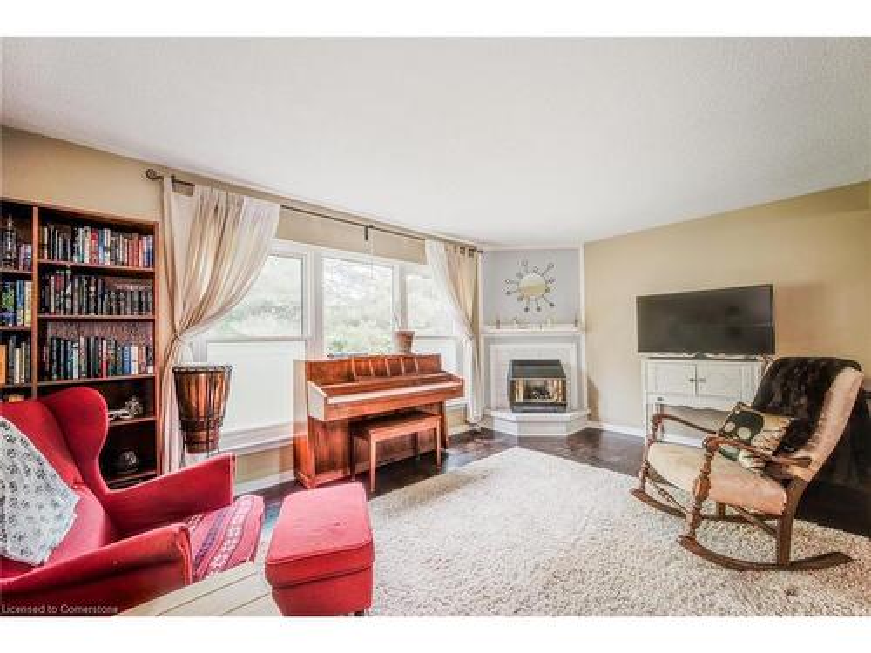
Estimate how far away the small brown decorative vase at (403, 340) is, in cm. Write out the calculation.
Endpoints: (404, 329), (404, 355)
Actual size ≈ 26.3 cm
Size in pixels = 355 - 329 = 26 px
Focal length ≈ 350 px
Distance from the camera = focal length · actual size / size in pixels = 350 · 26.3 / 26 = 354.0 cm
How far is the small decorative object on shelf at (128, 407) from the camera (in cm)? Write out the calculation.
Endpoints: (110, 419), (142, 403)
Actual size ≈ 22.4 cm
Size in pixels = √((142 - 110)² + (419 - 403)²) = 36 px
Distance from the camera = focal length · actual size / size in pixels = 350 · 22.4 / 36 = 217.8 cm
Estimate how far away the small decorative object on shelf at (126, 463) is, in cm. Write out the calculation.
Endpoints: (113, 461), (140, 461)
Actual size ≈ 15.8 cm
Size in pixels = 140 - 113 = 27 px
Distance from the camera = focal length · actual size / size in pixels = 350 · 15.8 / 27 = 204.8 cm
